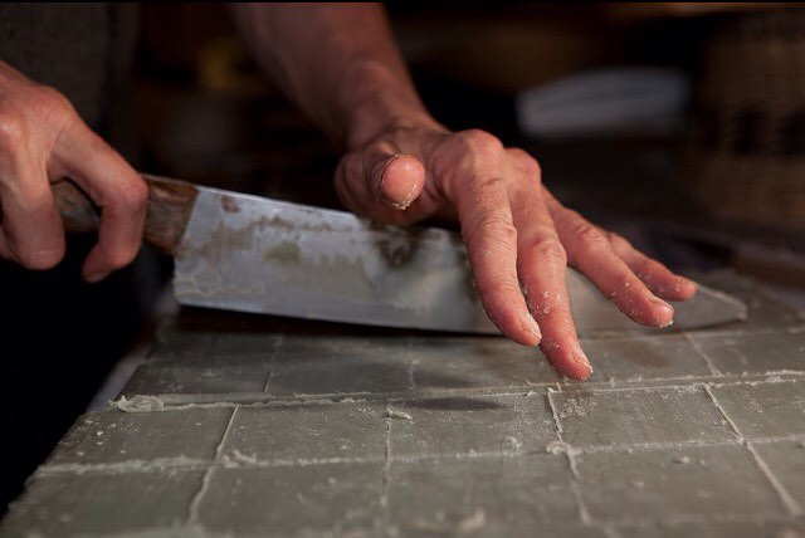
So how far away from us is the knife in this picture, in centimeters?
Roughly 60.7 centimetres

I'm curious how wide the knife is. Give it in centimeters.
Roughly 5.1 centimetres

